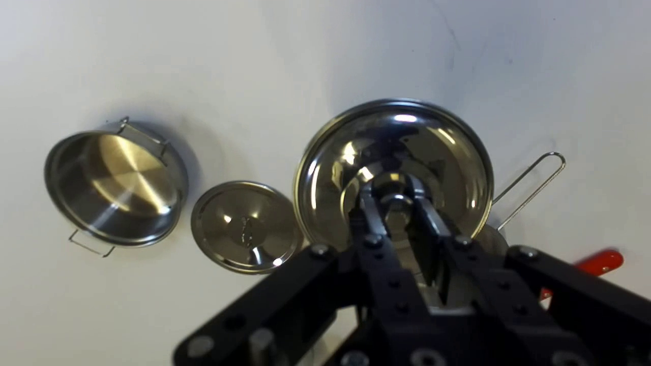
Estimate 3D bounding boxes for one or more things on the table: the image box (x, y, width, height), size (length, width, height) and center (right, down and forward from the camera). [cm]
1. metal pot: [44, 117, 144, 137]; [10.1, 9.7, 3.5]; [-15.6, 0.1, 29.4] cm

